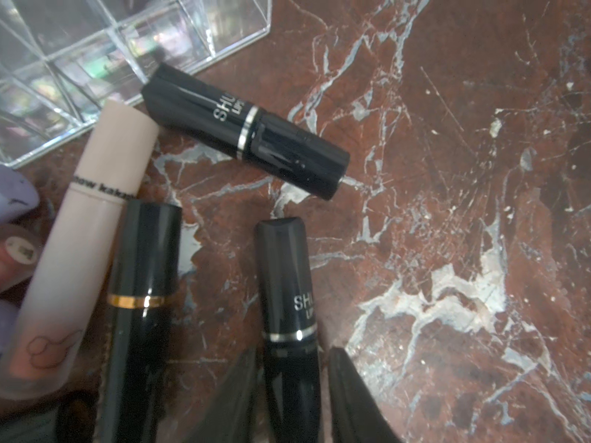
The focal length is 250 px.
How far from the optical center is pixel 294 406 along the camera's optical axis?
8.1 centimetres

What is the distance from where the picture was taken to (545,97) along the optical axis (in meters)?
0.130

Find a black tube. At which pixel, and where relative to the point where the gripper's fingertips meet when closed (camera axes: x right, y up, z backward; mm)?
(286, 298), offset (-2, 25, 11)

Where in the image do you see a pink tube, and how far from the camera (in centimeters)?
[92, 237], 8.1 centimeters

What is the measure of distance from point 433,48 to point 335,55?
51 mm

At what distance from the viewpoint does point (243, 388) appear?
0.239 ft

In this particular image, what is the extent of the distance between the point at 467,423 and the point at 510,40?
0.176 m

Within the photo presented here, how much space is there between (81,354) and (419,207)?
148mm

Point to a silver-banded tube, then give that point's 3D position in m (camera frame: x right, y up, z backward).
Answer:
(245, 130), at (-0.018, 0.030, -0.086)

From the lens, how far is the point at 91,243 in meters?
0.081

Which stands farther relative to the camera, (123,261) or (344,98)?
(344,98)

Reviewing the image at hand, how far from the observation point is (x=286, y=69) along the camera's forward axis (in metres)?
0.111

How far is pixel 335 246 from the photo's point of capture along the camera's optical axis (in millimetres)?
108

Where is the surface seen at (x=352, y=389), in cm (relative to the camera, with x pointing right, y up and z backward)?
(1.6, -4.5, -7.2)

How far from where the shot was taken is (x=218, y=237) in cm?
10.1

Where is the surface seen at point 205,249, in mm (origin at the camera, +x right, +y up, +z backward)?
(-36, -11, -100)

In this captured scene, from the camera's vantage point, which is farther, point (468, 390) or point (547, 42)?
point (547, 42)

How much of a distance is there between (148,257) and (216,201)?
3.3cm

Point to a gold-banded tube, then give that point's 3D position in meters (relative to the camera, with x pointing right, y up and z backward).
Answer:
(142, 304), at (-0.049, -0.025, -0.078)

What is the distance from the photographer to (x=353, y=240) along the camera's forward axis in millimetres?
110

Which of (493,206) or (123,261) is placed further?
(493,206)
